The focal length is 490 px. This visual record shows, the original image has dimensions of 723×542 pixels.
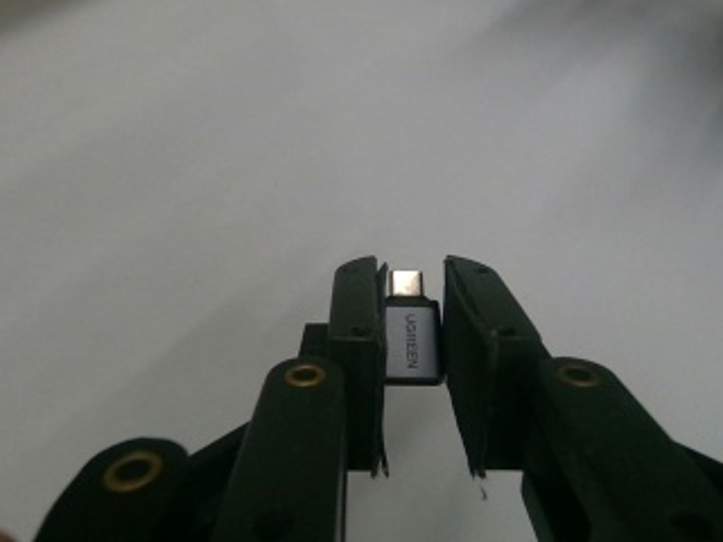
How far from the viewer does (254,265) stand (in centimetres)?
15.3

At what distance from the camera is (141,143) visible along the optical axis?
0.17 m

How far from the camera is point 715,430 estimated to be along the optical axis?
145 millimetres

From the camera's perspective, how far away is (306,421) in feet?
0.20

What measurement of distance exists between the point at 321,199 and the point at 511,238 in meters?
0.07

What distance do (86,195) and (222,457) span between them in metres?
0.13

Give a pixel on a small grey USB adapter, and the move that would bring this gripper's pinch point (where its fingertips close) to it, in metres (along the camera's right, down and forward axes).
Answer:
(412, 337), offset (0.000, 0.005, -0.022)

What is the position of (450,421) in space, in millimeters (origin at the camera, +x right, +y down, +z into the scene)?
(25, 42, 136)

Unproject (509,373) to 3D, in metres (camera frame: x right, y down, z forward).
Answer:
(0.021, 0.015, 0.069)

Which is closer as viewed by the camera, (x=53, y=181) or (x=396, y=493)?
(x=396, y=493)

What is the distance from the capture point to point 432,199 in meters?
0.17

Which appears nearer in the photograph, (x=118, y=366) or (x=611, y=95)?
(x=118, y=366)

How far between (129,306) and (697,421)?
17.1cm

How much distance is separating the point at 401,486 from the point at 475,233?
3.40 inches

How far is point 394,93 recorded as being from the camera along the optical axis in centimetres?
20.0

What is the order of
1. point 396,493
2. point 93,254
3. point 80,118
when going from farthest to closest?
1. point 80,118
2. point 93,254
3. point 396,493

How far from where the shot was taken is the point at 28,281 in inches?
5.57

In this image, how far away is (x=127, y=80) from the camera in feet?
0.61
